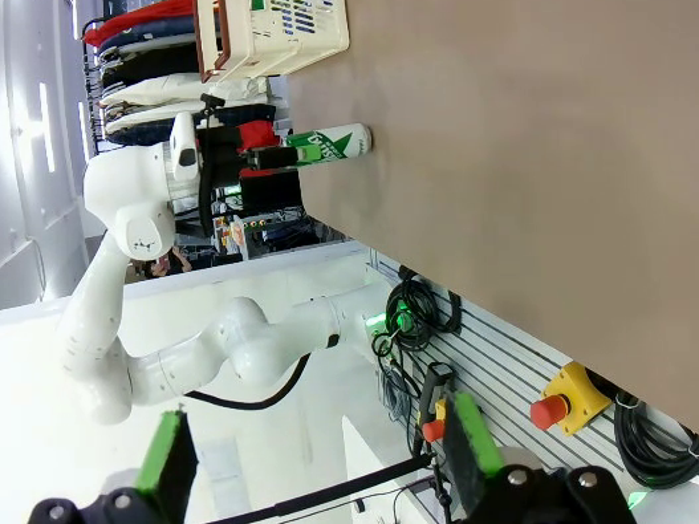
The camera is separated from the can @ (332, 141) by 0.70 m.
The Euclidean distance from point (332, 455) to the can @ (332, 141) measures 1.94 m.
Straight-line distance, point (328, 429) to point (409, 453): 1.16 m.
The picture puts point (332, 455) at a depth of 2.26 m.
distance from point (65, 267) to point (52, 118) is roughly 2.09 m
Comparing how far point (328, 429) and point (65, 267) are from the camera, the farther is point (65, 267).
